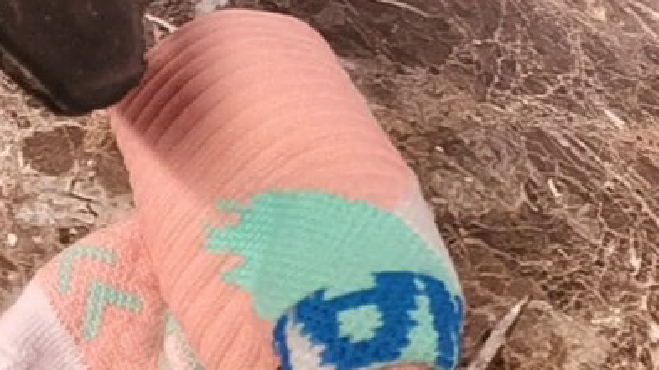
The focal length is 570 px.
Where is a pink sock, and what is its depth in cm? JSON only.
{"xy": [287, 220], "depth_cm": 8.4}
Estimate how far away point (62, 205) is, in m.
0.129
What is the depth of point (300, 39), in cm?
10.9
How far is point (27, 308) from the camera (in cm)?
9.3
